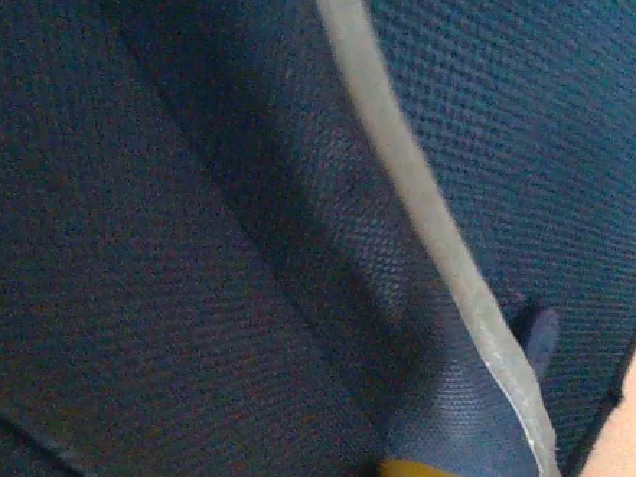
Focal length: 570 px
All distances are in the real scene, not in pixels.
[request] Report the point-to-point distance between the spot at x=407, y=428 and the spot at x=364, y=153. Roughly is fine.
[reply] approx. 0.05 m
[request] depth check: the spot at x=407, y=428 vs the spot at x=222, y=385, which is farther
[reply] the spot at x=407, y=428
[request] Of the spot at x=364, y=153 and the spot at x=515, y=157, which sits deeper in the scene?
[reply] the spot at x=515, y=157
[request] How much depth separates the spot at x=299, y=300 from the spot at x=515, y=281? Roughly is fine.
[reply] approx. 0.04 m
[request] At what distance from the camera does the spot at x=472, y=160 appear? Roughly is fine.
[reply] approx. 0.10 m
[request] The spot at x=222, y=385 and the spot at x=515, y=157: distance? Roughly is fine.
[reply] approx. 0.07 m
